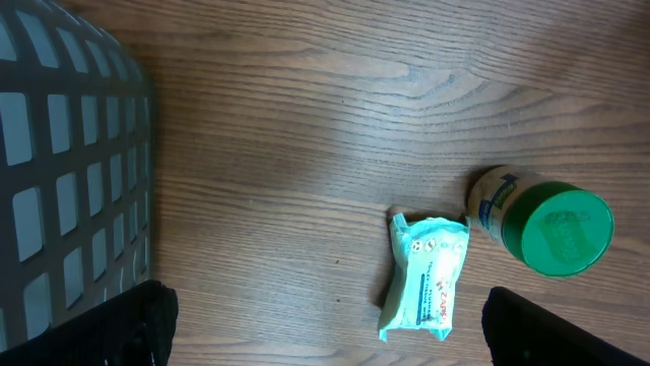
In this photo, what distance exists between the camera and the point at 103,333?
6.9 cm

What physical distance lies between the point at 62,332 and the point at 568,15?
1.198 feet

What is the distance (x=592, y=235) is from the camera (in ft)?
0.742

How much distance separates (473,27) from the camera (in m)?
0.268

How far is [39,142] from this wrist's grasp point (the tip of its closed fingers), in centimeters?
11.9

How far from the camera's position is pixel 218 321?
0.326 metres

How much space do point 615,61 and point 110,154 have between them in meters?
0.392

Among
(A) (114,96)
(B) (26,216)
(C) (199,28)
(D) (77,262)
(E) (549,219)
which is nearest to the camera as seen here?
(B) (26,216)

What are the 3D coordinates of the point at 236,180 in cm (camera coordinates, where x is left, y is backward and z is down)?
(7.9, -29.1, -0.3)

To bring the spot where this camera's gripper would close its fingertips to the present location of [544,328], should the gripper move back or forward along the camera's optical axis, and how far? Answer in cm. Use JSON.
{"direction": "back", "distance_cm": 2.5}

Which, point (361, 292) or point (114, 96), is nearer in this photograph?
point (114, 96)

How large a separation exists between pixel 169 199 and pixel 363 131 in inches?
7.15

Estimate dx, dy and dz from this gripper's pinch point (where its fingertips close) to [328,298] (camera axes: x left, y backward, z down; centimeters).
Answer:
(-0.3, -23.0, 7.9)

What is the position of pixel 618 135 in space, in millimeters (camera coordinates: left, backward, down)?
(-266, -297, -44)

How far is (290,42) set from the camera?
26.4 centimetres

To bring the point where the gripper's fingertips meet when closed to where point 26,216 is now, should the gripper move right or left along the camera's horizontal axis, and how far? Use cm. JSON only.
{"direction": "left", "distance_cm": 10.6}

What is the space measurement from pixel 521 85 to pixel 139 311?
31.6cm

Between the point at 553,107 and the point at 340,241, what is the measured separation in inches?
8.79

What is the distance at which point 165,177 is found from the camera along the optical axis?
0.287m

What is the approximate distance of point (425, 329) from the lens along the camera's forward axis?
34.0cm

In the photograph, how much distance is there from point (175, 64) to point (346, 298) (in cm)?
26.0

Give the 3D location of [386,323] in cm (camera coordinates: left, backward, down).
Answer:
(-5.5, -29.8, 12.6)

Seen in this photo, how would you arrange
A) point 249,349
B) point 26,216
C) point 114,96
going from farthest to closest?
point 249,349
point 114,96
point 26,216

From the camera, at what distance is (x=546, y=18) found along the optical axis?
0.269 m

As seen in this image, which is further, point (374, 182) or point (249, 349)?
point (249, 349)

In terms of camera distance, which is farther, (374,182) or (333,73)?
(374,182)

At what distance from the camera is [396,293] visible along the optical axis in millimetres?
297
